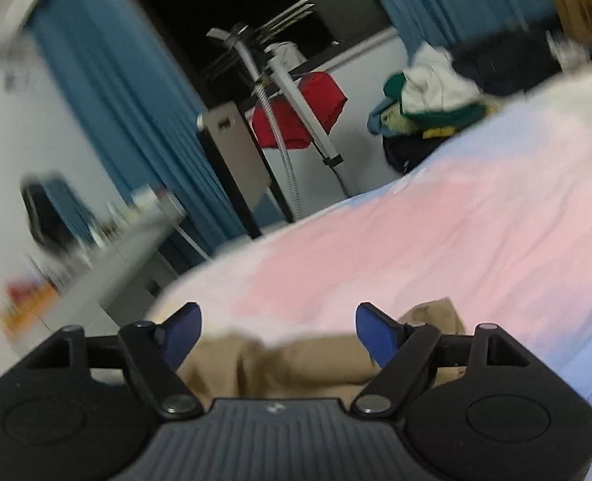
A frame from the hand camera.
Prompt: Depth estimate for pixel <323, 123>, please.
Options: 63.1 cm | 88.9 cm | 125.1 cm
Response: 125.1 cm

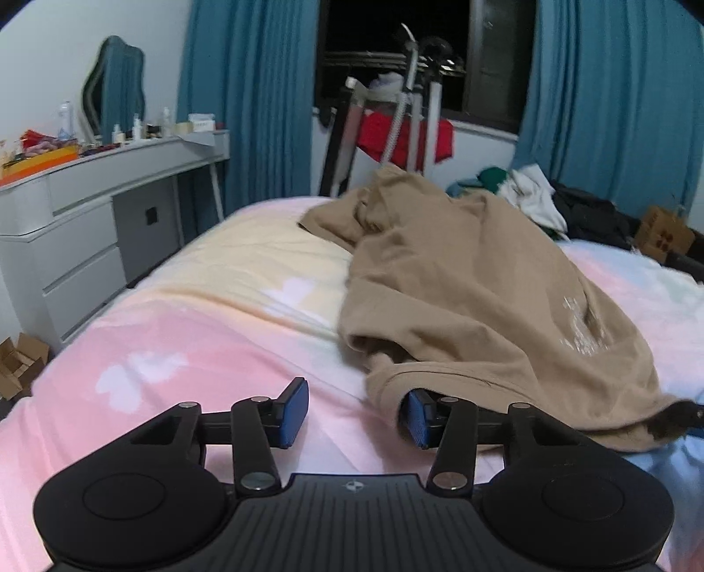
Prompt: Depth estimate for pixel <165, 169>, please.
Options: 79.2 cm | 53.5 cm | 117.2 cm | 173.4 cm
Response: 117.2 cm

